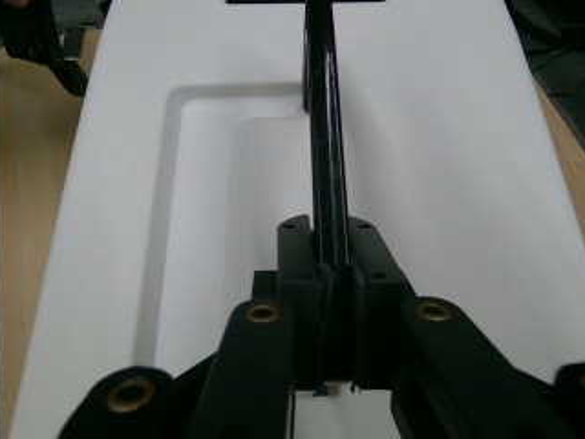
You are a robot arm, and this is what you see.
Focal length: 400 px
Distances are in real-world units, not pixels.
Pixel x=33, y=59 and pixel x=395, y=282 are 0.330 m apart.
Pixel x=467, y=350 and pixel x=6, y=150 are 0.467 m apart.
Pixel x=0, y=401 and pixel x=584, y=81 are 1.724 m apart.
